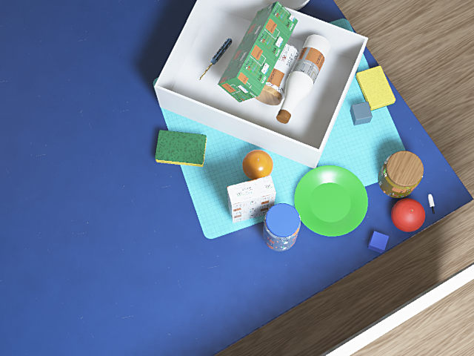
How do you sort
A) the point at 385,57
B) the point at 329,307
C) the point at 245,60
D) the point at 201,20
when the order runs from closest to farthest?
the point at 245,60, the point at 201,20, the point at 329,307, the point at 385,57

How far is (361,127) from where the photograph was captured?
5.657ft

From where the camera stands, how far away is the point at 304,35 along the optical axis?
1759mm

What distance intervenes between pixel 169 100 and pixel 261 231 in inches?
14.49

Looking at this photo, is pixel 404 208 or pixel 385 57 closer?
pixel 404 208

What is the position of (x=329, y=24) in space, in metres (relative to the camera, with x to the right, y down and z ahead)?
(0.212, -0.352, 1.670)

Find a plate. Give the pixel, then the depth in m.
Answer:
(331, 200), 1.669 m

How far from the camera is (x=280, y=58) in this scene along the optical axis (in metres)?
1.68

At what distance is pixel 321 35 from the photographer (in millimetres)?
1686

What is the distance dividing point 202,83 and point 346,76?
0.35 metres

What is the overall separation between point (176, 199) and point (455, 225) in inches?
42.74

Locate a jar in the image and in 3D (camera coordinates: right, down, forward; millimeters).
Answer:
(401, 173), at (359, -9, 1589)

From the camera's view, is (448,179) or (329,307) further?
(329,307)

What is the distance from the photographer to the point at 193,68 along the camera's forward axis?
5.805ft

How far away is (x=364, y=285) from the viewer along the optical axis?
2298 mm

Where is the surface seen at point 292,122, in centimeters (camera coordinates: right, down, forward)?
(13.1, -13.3, 172.7)

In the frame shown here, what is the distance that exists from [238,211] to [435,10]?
4.587ft

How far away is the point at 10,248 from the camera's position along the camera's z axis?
1.65 metres

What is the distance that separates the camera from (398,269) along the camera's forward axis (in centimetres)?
231.2
